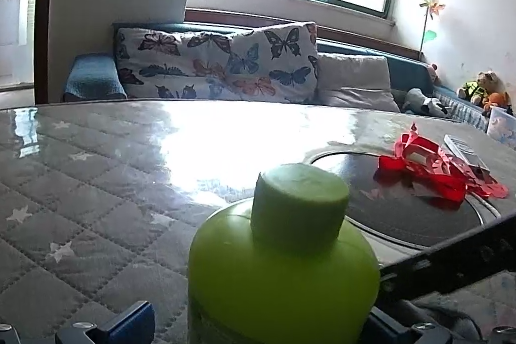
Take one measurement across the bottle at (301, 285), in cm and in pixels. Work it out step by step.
Real size: about 5.5 cm
Opposite edges: (189, 285), (378, 285)
Size in pixels = 378 - 189 = 189 px
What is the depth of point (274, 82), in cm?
189.9
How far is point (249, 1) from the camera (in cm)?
238.0
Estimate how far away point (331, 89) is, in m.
2.065
